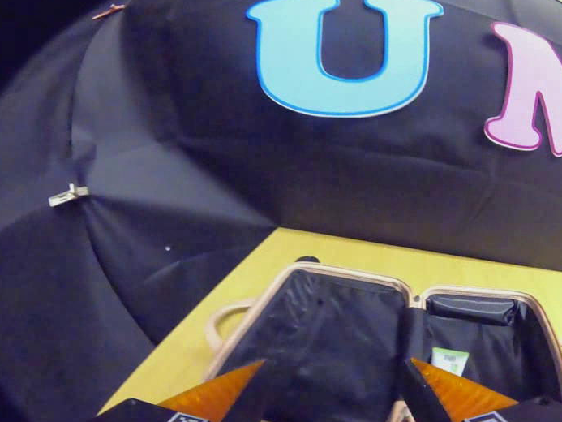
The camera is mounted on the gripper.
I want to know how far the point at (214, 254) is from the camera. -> 68.3 centimeters
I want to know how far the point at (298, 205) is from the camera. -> 58.2 centimeters
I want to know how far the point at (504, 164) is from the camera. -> 32.8 centimeters
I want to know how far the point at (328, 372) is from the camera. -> 25.8 centimeters
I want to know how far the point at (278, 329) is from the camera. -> 33.8 centimeters
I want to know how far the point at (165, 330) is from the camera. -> 60.4 centimeters
